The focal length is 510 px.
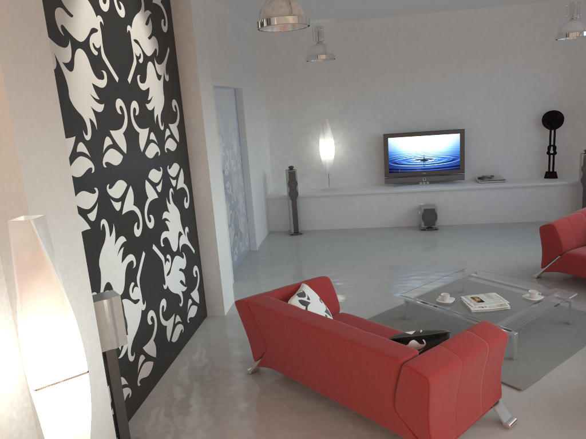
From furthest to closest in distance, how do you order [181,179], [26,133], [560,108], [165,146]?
[560,108]
[181,179]
[165,146]
[26,133]

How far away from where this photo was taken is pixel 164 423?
3.66 m

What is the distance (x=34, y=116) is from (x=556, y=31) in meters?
8.42

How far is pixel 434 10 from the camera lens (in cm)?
817

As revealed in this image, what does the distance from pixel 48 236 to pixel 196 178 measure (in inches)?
118

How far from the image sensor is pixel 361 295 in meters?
5.77

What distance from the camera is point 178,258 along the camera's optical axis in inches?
188

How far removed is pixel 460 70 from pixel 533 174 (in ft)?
7.27

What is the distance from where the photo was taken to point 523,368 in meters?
4.00

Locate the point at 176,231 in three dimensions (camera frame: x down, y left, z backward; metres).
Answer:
(0.11, 1.09, -4.76)

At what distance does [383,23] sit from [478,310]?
5872 mm

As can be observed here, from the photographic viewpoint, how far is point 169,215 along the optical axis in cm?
461

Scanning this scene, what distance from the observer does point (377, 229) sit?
8667 millimetres

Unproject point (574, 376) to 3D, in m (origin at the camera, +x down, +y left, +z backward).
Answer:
(1.20, -2.14, -3.85)

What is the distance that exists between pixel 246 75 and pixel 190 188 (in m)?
3.28

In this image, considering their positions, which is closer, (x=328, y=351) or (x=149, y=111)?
(x=328, y=351)

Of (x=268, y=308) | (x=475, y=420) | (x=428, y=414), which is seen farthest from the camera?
(x=268, y=308)

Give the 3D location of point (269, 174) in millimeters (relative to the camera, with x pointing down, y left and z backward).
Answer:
(-833, 425, -9297)

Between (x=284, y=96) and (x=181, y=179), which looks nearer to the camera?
(x=181, y=179)

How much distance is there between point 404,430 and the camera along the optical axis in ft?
9.91

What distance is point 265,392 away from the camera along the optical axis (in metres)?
3.95

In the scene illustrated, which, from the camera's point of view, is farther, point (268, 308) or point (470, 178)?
point (470, 178)

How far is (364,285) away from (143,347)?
2.92m
